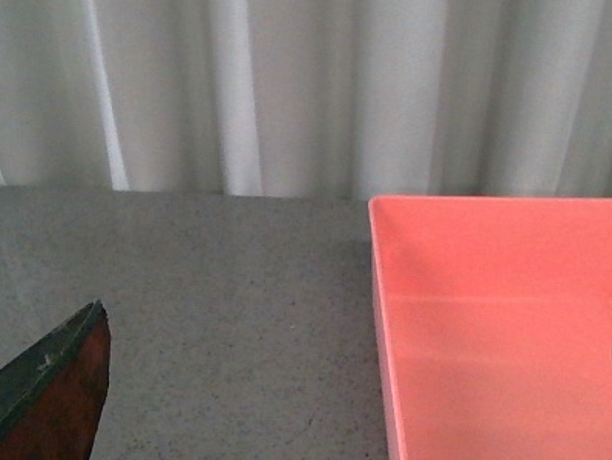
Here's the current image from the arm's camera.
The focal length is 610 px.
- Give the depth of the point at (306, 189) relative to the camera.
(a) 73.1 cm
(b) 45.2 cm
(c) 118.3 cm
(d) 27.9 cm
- a
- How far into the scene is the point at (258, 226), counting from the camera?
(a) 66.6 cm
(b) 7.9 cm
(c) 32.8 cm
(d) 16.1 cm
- a
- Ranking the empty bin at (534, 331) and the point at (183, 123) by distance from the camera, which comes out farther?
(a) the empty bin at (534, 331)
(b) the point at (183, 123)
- b
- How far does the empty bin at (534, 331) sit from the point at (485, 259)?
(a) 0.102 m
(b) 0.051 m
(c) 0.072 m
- c
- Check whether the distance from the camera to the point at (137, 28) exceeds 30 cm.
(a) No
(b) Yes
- b
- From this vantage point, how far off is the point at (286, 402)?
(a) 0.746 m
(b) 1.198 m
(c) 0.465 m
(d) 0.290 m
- c
